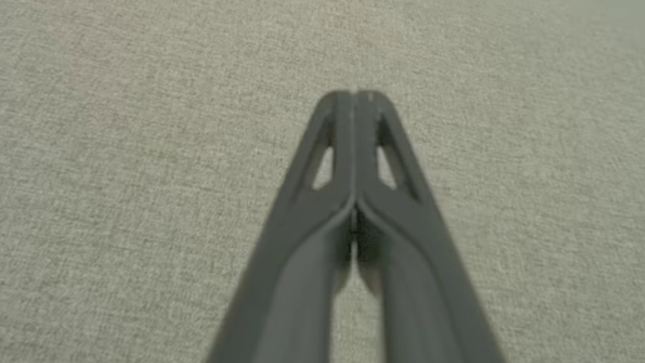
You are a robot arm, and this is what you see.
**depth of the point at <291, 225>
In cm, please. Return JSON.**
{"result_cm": 7.8}

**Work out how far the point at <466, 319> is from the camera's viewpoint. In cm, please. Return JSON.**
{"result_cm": 6.8}

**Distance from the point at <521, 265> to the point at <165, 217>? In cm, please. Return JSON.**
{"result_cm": 13.2}

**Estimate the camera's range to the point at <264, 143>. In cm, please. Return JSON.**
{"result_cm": 24.4}

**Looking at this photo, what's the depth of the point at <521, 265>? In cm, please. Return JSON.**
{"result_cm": 23.7}

